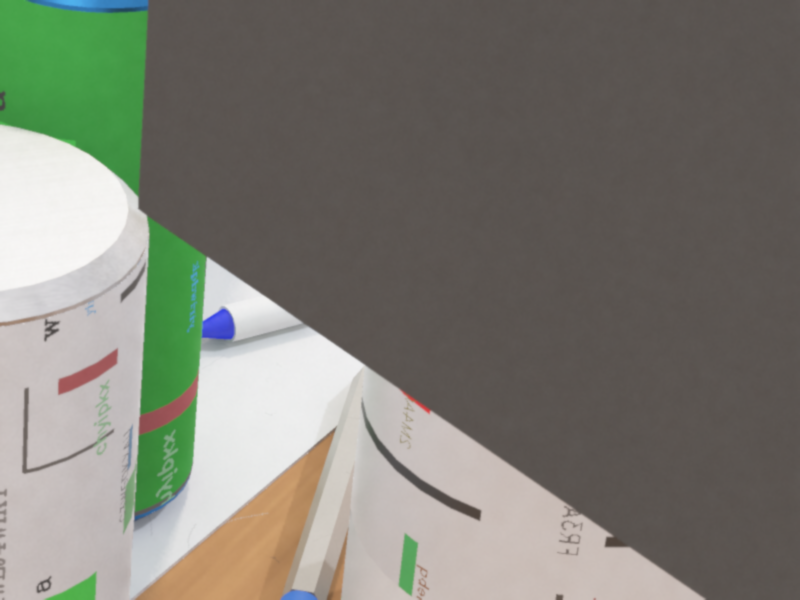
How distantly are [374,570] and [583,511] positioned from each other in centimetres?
17.5

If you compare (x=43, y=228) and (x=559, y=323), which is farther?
(x=43, y=228)

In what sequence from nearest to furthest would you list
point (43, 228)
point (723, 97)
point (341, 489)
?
point (723, 97), point (43, 228), point (341, 489)

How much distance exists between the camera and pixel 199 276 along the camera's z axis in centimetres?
57.7

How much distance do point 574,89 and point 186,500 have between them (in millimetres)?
289

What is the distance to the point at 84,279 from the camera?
1.561 feet

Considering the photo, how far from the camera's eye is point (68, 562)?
0.502m

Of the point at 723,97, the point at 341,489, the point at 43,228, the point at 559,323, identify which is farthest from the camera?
the point at 341,489

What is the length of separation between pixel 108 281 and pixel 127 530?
0.065 m

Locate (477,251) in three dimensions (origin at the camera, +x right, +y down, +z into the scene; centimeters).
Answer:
(1.0, -0.7, 36.0)

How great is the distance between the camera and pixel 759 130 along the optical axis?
31.4cm

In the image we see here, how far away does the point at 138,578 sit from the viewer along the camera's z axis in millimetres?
580

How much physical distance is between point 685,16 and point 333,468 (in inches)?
11.92

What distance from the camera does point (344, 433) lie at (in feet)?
2.036

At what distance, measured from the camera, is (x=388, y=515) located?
0.518 metres

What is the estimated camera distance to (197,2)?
392 mm

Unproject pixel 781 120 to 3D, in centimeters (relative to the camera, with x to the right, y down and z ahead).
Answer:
(4.5, -2.1, 31.1)

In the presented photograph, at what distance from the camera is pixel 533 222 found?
349mm

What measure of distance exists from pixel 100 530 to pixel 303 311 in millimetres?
128

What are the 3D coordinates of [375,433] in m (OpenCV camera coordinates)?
(-0.005, 0.026, 0.518)

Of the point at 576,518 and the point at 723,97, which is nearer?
the point at 723,97

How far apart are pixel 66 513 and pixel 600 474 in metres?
0.168
